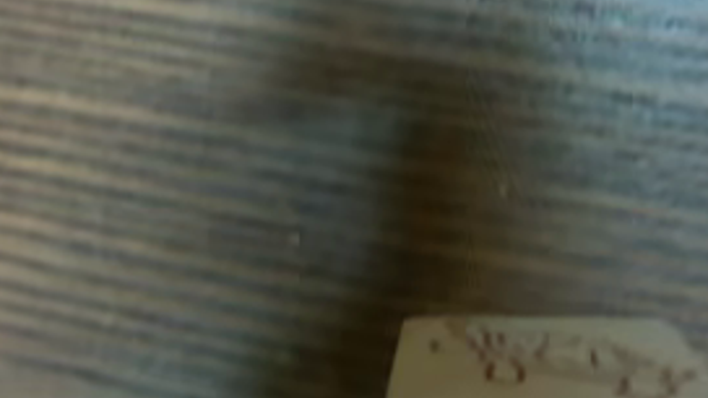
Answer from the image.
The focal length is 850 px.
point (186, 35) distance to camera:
4 inches
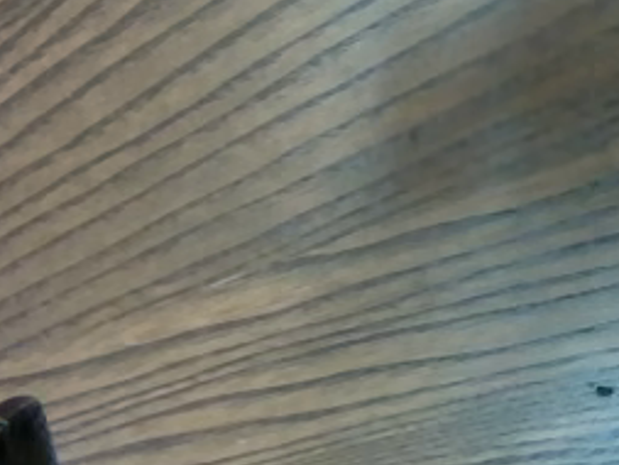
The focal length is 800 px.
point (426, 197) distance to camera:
8 inches
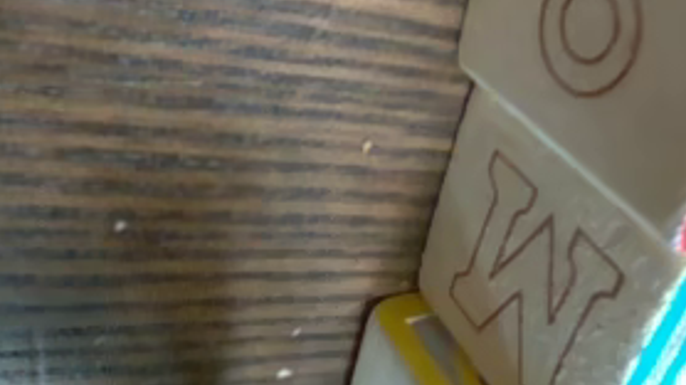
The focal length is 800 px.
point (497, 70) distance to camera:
3 inches
